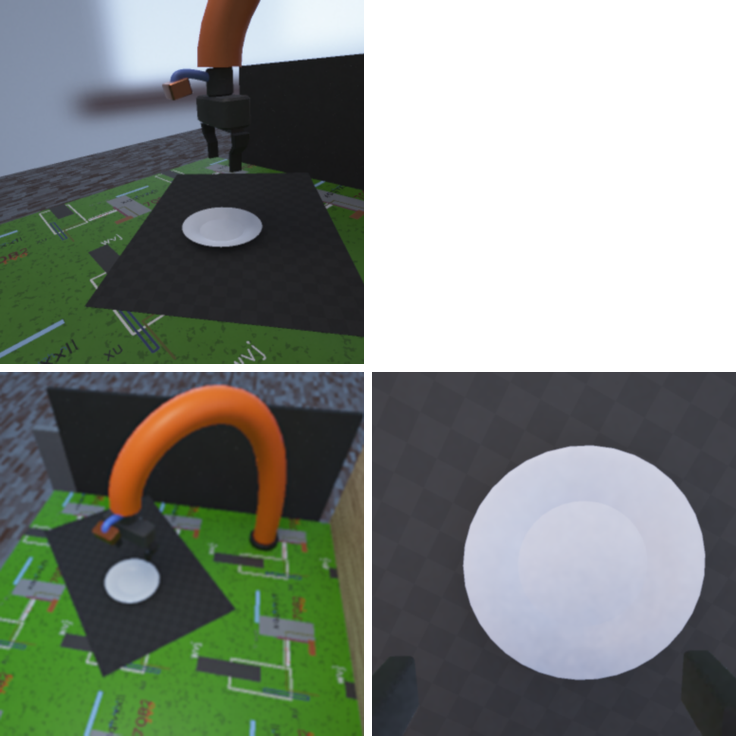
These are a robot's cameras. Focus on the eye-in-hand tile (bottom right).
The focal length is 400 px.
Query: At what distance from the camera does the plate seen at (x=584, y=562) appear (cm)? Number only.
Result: 25.9
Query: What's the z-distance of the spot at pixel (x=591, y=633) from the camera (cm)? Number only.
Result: 26.7
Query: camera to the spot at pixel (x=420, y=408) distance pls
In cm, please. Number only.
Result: 24.1
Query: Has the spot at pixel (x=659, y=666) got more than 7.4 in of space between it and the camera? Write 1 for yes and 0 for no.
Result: 1
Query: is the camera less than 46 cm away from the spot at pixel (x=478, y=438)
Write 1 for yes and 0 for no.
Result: 1
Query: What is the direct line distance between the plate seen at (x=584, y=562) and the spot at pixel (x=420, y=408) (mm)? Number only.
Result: 138
